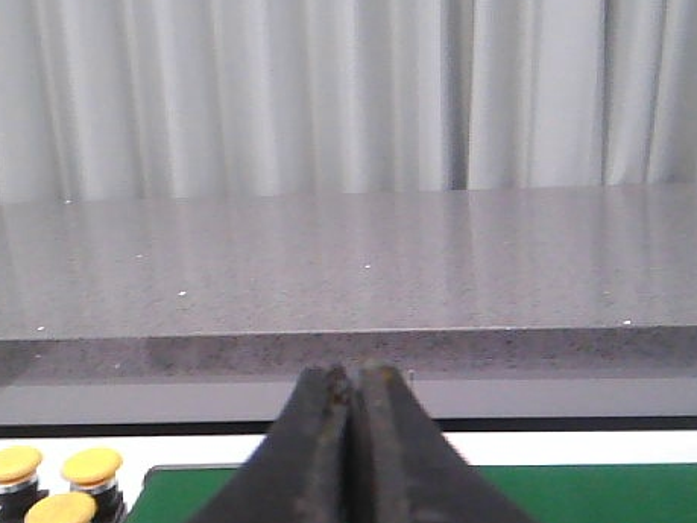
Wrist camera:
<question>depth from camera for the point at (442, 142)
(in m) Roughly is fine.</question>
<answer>1.19</answer>
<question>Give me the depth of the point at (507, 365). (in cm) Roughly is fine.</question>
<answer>62</answer>
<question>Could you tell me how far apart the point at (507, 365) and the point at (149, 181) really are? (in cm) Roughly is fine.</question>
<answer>82</answer>
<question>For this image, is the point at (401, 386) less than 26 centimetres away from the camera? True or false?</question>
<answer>True.</answer>
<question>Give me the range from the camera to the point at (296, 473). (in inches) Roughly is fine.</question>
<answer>3</answer>
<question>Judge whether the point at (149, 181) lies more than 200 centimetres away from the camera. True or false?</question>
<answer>False.</answer>
